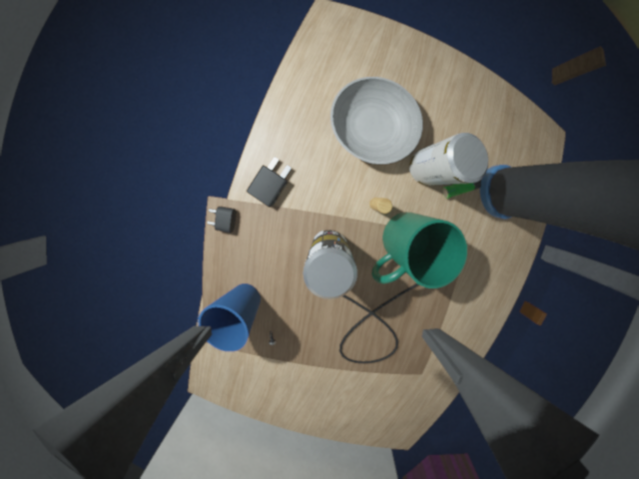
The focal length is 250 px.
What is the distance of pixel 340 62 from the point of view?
1.058ft

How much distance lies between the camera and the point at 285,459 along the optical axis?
43.4 centimetres

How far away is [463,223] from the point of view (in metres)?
0.360

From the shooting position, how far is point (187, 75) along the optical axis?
3.796 feet

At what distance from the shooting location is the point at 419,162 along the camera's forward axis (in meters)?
0.301

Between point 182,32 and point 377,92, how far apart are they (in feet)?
5.590

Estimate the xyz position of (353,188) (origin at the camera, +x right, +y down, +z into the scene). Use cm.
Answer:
(5.0, -7.4, 35.7)

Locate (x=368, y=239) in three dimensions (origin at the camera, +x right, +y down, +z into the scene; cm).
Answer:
(7.3, -0.1, 36.9)

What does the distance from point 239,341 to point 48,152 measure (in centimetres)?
271.5

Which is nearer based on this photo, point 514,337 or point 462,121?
point 462,121

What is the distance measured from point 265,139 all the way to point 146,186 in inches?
53.98

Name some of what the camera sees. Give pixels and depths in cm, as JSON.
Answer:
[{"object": "mug", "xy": [426, 250], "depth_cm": 35.9}, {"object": "can", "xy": [329, 265], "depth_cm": 24.0}, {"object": "cylinder", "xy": [380, 205], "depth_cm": 30.0}, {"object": "bowl", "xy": [376, 120], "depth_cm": 33.4}, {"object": "plug", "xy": [268, 184], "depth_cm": 33.9}, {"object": "charger", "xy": [224, 219], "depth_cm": 34.9}]

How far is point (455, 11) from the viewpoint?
3.310 feet

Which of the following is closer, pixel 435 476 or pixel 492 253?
pixel 492 253

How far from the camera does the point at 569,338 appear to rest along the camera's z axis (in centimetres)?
139.7

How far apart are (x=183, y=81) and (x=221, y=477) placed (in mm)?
1780

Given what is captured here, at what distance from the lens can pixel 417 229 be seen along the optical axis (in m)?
0.250

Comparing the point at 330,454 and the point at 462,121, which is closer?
the point at 462,121
